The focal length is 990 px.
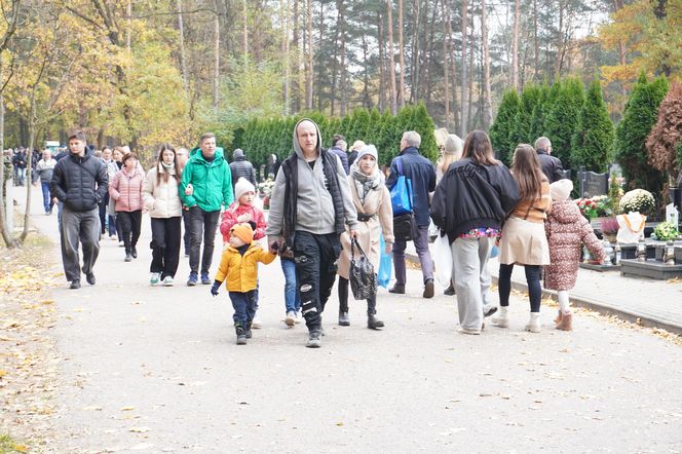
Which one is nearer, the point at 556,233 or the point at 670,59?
the point at 556,233

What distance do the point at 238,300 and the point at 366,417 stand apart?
3.09 m

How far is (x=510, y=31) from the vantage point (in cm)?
6228

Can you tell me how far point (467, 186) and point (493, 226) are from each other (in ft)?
1.50

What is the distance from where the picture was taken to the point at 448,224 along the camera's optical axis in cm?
947

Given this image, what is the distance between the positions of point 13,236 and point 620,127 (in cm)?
1289

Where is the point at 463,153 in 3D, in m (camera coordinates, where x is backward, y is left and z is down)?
(-9.57, -1.19, -0.71)

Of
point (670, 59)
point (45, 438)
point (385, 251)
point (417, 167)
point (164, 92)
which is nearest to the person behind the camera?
point (45, 438)

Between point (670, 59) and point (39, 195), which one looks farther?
point (39, 195)

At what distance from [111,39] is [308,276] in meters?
37.6

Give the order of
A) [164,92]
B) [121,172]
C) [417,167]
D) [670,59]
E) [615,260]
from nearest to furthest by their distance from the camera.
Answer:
[417,167] < [615,260] < [121,172] < [670,59] < [164,92]

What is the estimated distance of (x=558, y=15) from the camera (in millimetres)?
62875

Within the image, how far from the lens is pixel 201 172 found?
43.7 feet

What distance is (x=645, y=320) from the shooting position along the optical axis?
10031 millimetres

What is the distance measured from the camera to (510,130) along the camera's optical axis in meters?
23.5

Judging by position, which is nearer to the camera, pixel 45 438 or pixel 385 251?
pixel 45 438

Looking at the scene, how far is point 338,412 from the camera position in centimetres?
636

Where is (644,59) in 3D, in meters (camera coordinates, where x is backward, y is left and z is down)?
(-37.19, -11.39, -6.30)

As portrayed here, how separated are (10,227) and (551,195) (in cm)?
1668

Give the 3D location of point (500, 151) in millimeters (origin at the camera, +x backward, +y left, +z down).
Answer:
(-23719, -3824, -1808)

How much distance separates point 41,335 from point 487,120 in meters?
60.0

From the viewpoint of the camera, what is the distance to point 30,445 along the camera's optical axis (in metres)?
5.61

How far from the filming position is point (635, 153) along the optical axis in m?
19.3
